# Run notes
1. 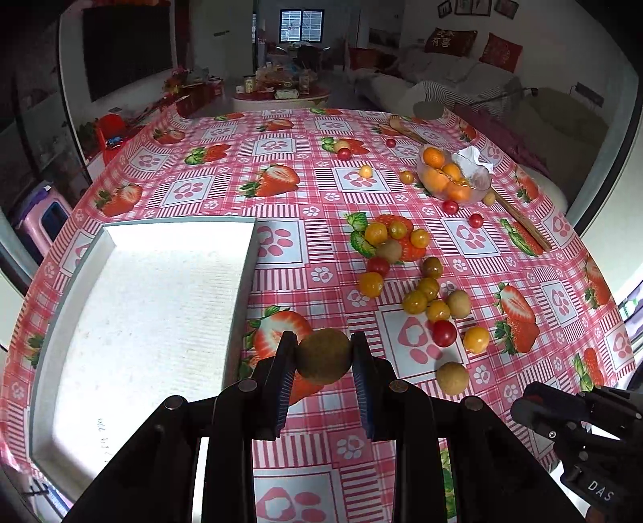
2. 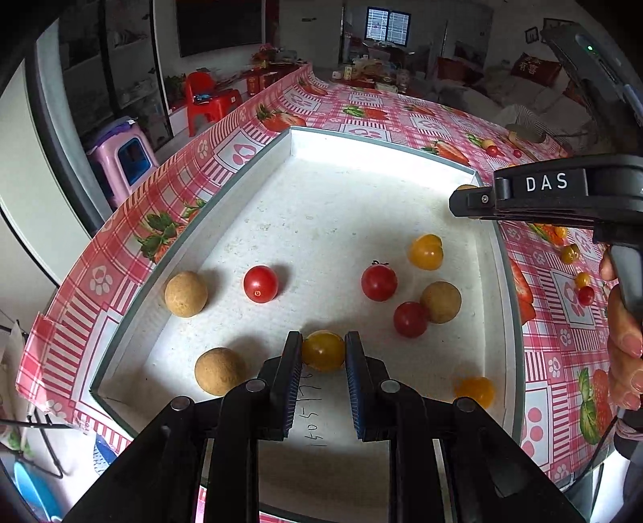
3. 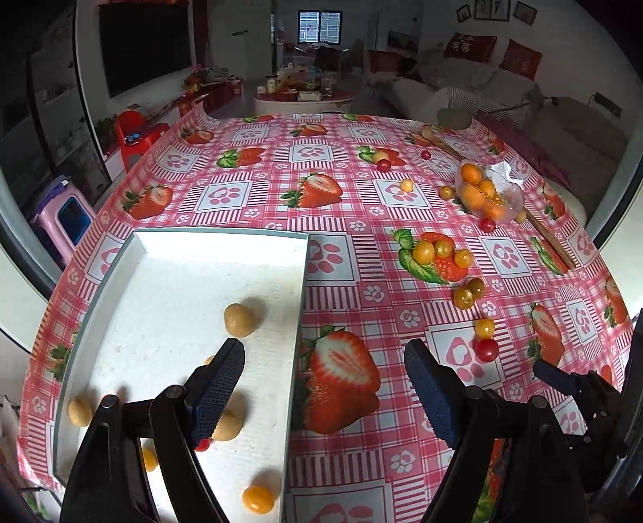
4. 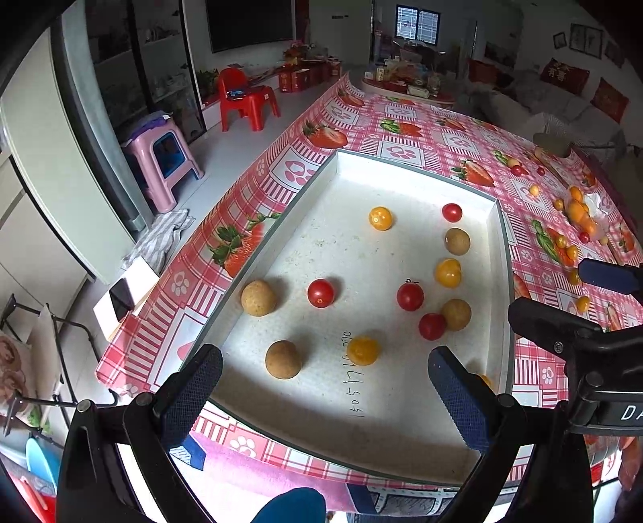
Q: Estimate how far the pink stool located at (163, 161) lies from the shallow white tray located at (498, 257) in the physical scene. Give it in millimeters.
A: about 1452 mm
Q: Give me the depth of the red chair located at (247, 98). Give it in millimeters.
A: about 1424 mm
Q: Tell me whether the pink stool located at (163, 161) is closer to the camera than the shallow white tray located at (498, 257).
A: no
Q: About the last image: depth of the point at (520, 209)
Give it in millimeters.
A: about 281 mm
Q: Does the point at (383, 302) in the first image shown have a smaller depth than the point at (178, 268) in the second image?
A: no
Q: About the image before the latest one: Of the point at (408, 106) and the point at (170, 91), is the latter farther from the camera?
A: yes
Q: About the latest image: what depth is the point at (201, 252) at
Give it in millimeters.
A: about 184 mm
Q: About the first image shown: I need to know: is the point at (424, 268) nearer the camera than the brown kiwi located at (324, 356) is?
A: no
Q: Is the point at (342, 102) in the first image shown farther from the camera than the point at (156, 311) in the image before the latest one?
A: yes
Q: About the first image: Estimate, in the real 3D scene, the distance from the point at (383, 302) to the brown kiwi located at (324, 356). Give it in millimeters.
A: about 119 mm
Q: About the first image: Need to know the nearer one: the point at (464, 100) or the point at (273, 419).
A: the point at (273, 419)
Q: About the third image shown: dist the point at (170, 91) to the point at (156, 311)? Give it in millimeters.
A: about 3294 mm
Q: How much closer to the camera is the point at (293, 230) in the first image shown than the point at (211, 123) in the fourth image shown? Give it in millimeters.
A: 1323 mm
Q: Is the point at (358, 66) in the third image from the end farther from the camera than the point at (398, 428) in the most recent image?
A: yes
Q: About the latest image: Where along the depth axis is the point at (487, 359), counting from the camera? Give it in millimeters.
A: about 162 mm
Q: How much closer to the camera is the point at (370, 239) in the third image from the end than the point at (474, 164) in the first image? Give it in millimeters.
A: 149 mm
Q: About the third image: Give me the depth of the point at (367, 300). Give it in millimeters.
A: about 222 mm
